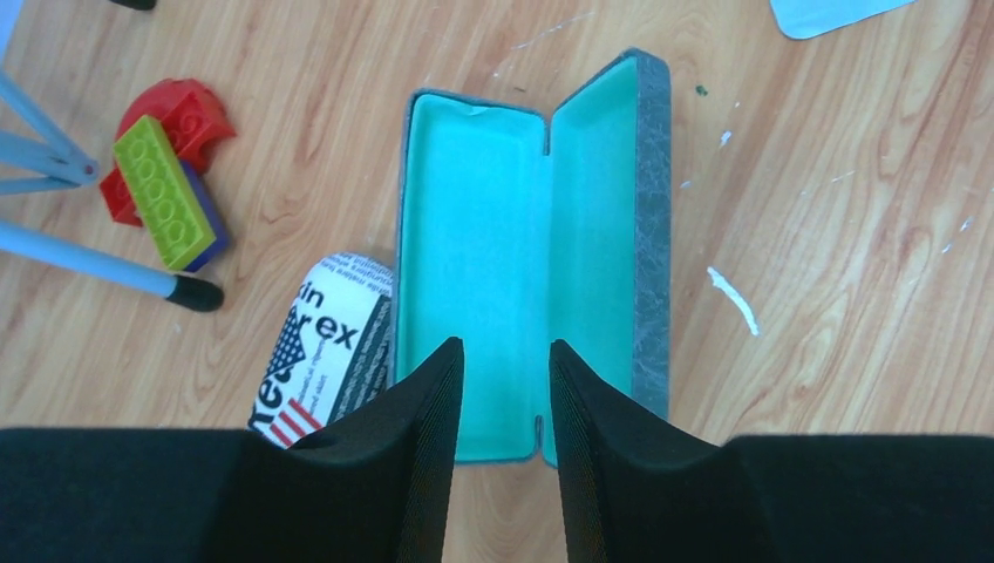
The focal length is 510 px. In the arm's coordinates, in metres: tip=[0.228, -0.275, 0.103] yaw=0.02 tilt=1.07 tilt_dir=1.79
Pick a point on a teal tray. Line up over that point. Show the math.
Teal tray: pixel (532, 231)
Going straight down, the gripper lands at: (574, 358)
Offset right in the image: about -0.014 m
Offset up in the image: about 0.056 m
Image right, in the arm's axes = (cos(yaw), sin(yaw)) = (cos(0.02), sin(0.02)) = (1.000, 0.020)
Image up, in the arm's axes = (-sin(yaw), cos(yaw)) = (-0.020, 1.000)
Move = offset right * image right + offset up * image up = -0.014 * (1.000, 0.020) + 0.056 * (-0.020, 1.000) = (-0.015, 0.056) m
New position = tip + move = (0.228, -0.275) + (-0.015, 0.056) = (0.213, -0.219) m
Length of the move = sqrt((-0.015)^2 + 0.056^2) = 0.058 m
Already lined up (within 0.02 m)? 0.058 >= 0.02, so no
